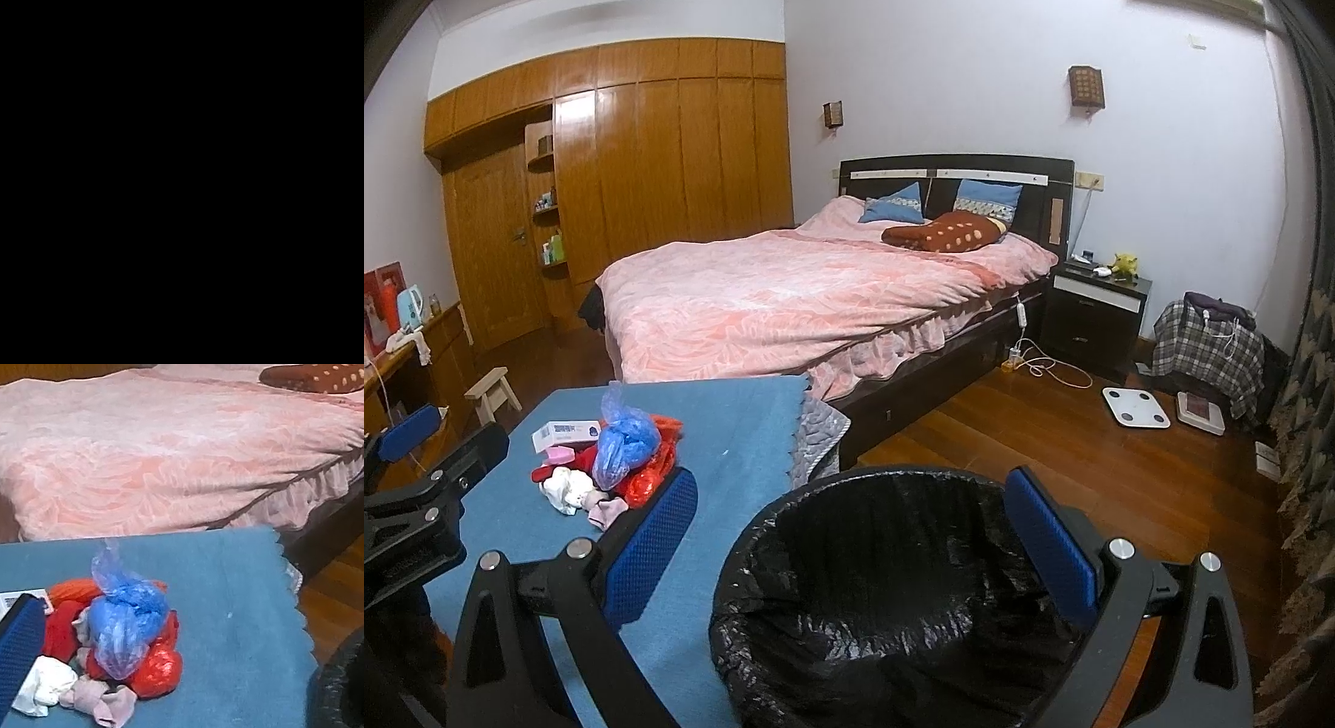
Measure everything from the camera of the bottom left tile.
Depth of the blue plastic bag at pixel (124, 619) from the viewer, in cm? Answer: 36.7 centimetres.
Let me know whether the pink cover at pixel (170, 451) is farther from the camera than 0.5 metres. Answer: Yes
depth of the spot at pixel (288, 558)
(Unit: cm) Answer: Roughly 113.0 centimetres.
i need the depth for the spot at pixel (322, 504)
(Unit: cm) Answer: Looks like 122.6 centimetres.
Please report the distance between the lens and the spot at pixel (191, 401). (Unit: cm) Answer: Depth: 145.4 centimetres.
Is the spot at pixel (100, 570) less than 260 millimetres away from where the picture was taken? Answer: No
